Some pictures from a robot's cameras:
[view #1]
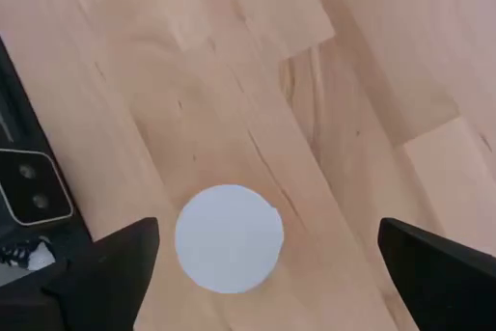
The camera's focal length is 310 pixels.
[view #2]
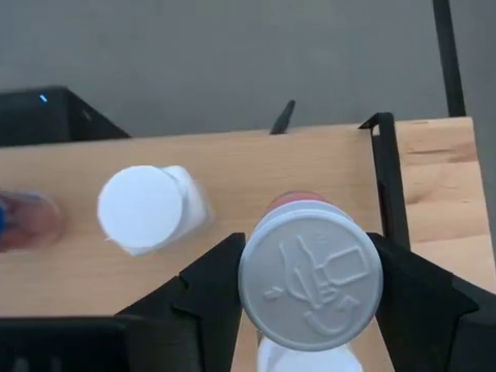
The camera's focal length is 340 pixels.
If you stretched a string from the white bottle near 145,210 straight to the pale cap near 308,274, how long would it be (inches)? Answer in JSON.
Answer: {"answer_in": 4.1}
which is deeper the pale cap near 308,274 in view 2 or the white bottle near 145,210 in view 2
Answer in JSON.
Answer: {"answer": "white bottle"}
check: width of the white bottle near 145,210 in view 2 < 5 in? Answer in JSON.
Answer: {"answer": true}
